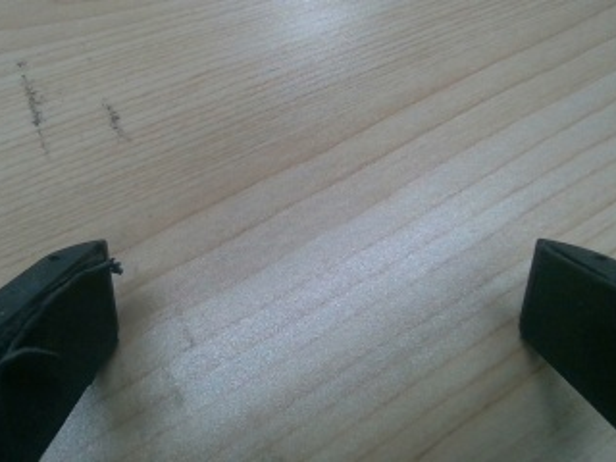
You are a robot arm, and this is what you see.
camera-to-spot at pixel 6,362 distance (mm):
52
further back: the spot at pixel 595,362 or the spot at pixel 12,131:
spot at pixel 12,131
how much farther the spot at pixel 206,318 is than the spot at pixel 106,266 (mm):
22
the spot at pixel 112,326 camera distance (mm):
87
